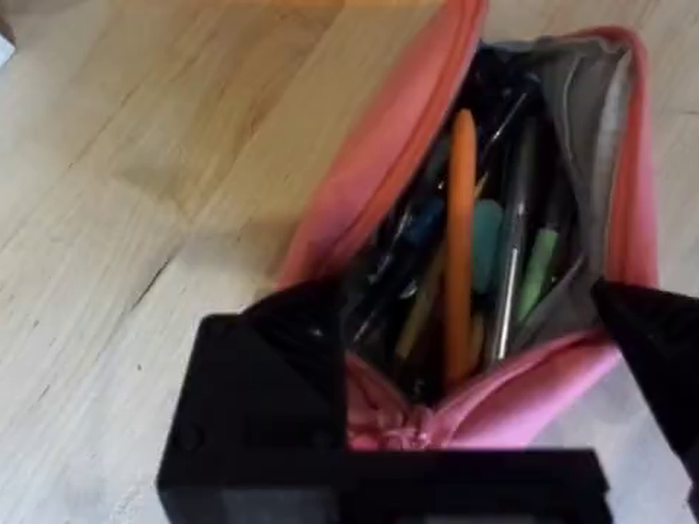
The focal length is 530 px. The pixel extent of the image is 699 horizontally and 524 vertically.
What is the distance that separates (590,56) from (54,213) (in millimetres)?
245

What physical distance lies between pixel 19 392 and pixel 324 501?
0.211m

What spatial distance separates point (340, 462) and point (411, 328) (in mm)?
132

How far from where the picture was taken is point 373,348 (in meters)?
0.223

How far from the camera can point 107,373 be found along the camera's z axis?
0.802 feet

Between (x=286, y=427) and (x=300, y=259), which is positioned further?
(x=300, y=259)

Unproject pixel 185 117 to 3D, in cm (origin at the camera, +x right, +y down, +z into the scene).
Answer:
(-8.1, -7.2, 26.4)

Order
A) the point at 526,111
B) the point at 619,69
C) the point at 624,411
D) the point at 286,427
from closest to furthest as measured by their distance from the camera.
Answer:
1. the point at 286,427
2. the point at 619,69
3. the point at 526,111
4. the point at 624,411

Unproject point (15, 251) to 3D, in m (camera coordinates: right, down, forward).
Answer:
(-0.158, -0.005, 0.251)

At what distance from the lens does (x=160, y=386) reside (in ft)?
0.801

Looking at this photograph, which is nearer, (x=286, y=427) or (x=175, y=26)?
(x=286, y=427)

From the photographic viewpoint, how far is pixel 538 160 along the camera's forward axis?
0.223 metres

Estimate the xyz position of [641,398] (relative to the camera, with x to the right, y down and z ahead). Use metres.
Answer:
(0.139, 0.065, 0.252)

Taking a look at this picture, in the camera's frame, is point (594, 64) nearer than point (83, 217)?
Yes

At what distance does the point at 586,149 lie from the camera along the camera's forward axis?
0.649 feet

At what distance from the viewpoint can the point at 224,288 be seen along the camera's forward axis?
25.2 centimetres

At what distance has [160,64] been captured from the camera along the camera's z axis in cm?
26.8

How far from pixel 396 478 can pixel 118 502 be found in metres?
0.197

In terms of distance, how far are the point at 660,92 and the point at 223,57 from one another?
0.740ft

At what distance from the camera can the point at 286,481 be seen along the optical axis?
0.092m

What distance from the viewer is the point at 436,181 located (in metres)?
0.221

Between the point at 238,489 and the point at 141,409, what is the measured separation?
0.171 m

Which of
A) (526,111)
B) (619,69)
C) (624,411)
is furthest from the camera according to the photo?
(624,411)
